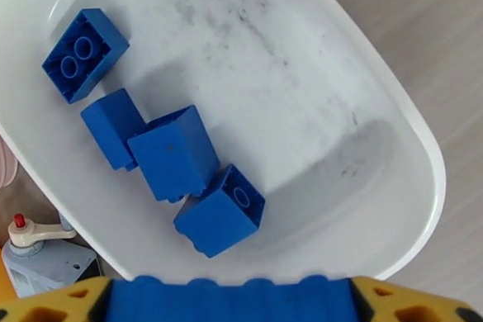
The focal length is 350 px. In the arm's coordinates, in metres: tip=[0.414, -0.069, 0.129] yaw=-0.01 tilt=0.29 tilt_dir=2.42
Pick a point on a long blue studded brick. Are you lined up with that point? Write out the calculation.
Long blue studded brick: at (231, 301)
Going straight down, the gripper lands at: (244, 300)
Offset right in the picture: about 0.000 m
Offset up in the picture: about 0.012 m
Picture right, in the arm's axes = (cos(yaw), sin(yaw)) = (cos(-0.01), sin(-0.01)) = (1.000, -0.010)
Picture up, in the arm's axes = (-sin(yaw), cos(yaw)) = (0.010, 1.000)
Move = offset right * picture right + offset up * picture up = 0.000 * (1.000, -0.010) + 0.012 * (0.010, 1.000) = (0.000, 0.012) m
Goal = tip + move = (0.414, -0.069) + (0.000, 0.012) = (0.414, -0.057) m
Distance to move = sqrt(0.000^2 + 0.012^2) = 0.012 m
Lined up (within 0.02 m)? 0.012 < 0.02, so yes
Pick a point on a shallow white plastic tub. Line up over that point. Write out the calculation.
Shallow white plastic tub: at (279, 38)
Going straight down, the gripper lands at: (244, 300)
Offset right in the picture: about -0.004 m
Offset up in the picture: about 0.066 m
Picture right, in the arm's axes = (cos(yaw), sin(yaw)) = (cos(-0.01), sin(-0.01)) = (1.000, -0.010)
Picture up, in the arm's axes = (-sin(yaw), cos(yaw)) = (0.010, 1.000)
Move = offset right * picture right + offset up * picture up = -0.004 * (1.000, -0.010) + 0.066 * (0.010, 1.000) = (-0.003, 0.066) m
Goal = tip + move = (0.414, -0.069) + (-0.003, 0.066) = (0.411, -0.003) m
Distance to move = sqrt((-0.003)^2 + 0.066^2) = 0.066 m
Lined up before the move (within 0.02 m)? 0.066 >= 0.02, so no
